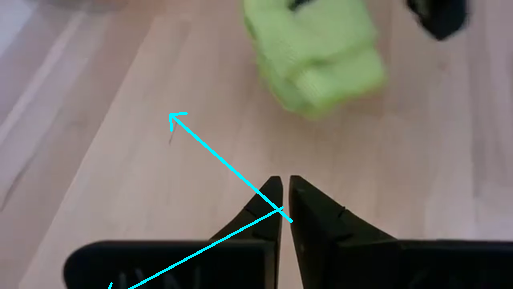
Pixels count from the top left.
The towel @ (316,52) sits 9.7 cm from the gripper's fingertips.
